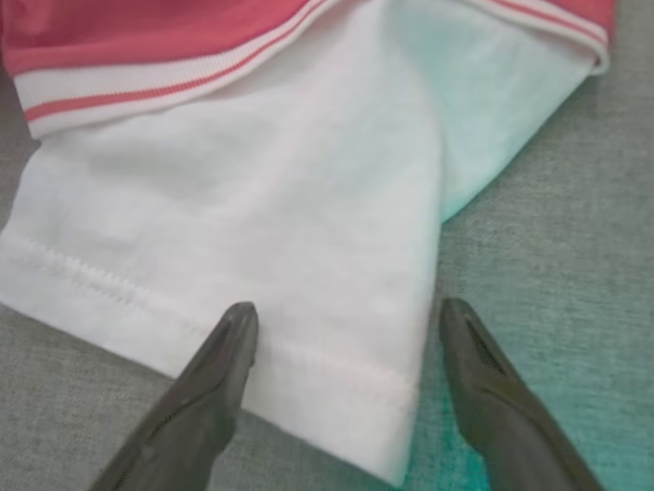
> Where in the image do you see the white sleeve, and how far from the camera (in metres)?
(267, 212), 0.11 metres
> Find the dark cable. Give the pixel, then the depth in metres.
Not found.
> At what distance from the camera does pixel (293, 59) appear? Give it in metres. A rough figure will do.
0.12 metres.
> What's the camera's distance to pixel (10, 331)? Give it in metres. A rough figure will do.
0.12 metres.
